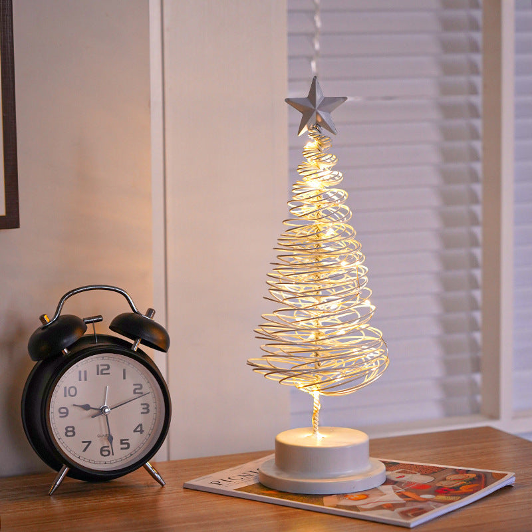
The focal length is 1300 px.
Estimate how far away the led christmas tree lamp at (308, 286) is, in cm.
104.3
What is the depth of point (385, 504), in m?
1.022
